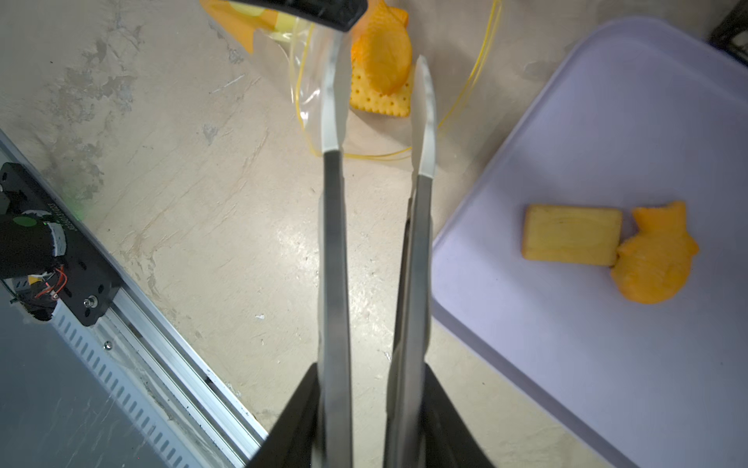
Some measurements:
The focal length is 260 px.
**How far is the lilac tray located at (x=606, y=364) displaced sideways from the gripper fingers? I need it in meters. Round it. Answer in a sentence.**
Measured sideways from the fingers, the position of the lilac tray located at (x=606, y=364) is 0.17 meters right.

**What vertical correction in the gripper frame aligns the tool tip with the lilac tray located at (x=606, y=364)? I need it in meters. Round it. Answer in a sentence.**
For the arm to point straight at the lilac tray located at (x=606, y=364), its up/down shift in gripper coordinates is 0.08 meters down.

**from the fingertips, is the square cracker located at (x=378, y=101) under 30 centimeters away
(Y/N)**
Y

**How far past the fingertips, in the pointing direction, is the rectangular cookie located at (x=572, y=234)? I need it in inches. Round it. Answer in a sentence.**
In the gripper's forward direction, the gap from the tips to the rectangular cookie located at (x=572, y=234) measures 4 inches.

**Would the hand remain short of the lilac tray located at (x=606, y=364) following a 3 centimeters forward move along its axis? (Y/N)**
Y

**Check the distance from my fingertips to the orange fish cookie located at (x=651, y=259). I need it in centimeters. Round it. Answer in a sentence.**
Distance from the claw tips to the orange fish cookie located at (x=651, y=259) is estimated at 19 centimeters.

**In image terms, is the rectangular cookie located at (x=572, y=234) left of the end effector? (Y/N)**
N

